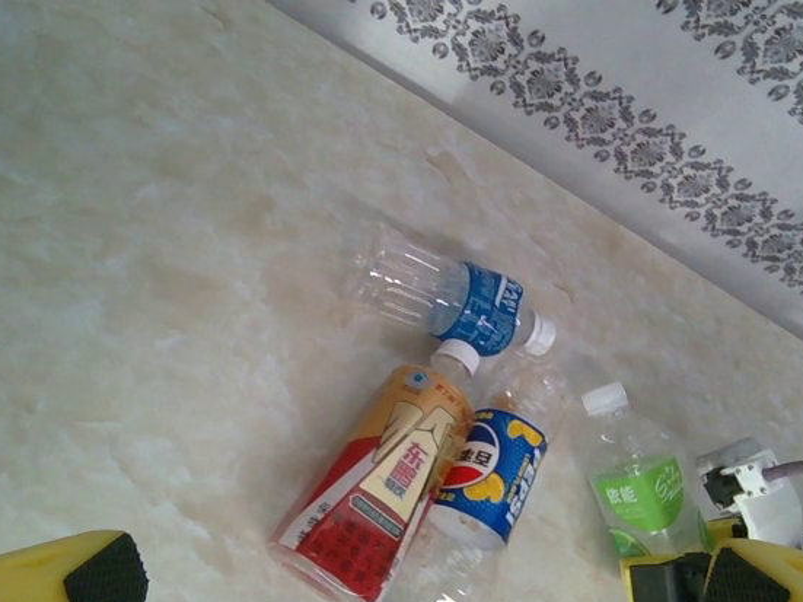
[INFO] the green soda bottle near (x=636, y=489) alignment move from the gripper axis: 15.7 centimetres to the right, 20.1 centimetres down
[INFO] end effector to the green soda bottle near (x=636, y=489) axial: 26.6 centimetres
